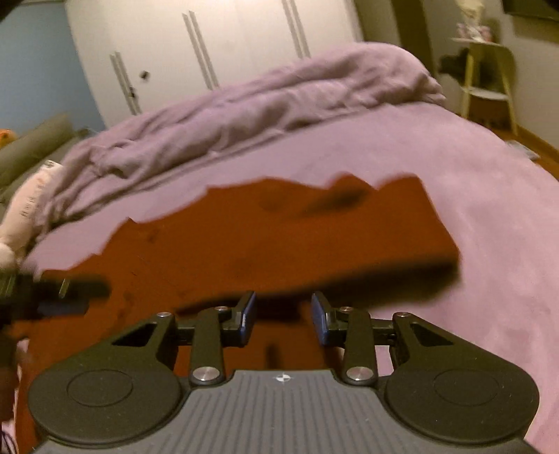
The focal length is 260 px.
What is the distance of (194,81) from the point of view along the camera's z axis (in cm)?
183.4

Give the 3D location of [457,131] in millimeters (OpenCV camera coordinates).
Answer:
(323, -196, 375)

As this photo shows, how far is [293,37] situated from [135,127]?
5.031 feet

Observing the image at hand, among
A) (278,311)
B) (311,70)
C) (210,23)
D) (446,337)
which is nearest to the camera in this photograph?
(446,337)

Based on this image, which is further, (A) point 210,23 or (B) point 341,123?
(A) point 210,23

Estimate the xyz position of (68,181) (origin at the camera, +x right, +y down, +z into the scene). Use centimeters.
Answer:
(-74.9, -19.2, 66.3)

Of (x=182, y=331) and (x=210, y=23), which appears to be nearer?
(x=182, y=331)

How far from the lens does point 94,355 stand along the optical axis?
0.053 metres

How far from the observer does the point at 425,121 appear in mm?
446

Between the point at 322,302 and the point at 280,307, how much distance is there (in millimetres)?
106

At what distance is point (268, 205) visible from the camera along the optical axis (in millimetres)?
333

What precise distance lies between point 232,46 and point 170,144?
1.689 meters

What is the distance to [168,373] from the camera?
5.3 centimetres

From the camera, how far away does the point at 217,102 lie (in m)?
0.700

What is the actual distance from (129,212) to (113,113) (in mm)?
2227

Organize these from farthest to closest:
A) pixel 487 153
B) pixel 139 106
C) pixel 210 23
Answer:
pixel 139 106 → pixel 210 23 → pixel 487 153

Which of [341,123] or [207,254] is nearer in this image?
[207,254]

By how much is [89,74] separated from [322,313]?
2.934m

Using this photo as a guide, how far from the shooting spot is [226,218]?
1.118 feet

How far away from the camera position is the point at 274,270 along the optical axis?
0.735 feet

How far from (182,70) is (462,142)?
7.259 ft

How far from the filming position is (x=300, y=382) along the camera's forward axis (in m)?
0.055

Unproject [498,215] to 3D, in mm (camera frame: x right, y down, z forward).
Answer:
(232, -22, 209)
